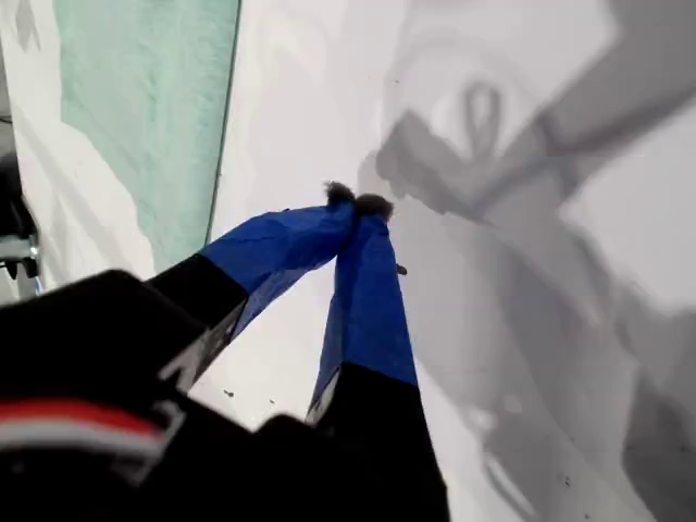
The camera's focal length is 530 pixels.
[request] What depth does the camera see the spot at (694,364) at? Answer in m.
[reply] About 0.131 m.
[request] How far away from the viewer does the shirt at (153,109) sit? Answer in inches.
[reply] About 11.6 in.
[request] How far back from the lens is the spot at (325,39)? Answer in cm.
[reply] About 19.3 cm.
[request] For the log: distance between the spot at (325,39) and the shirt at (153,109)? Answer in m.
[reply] About 0.140 m.
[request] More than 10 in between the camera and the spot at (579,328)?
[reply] Nope.
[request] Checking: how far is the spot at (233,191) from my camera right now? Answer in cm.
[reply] About 27.0 cm.
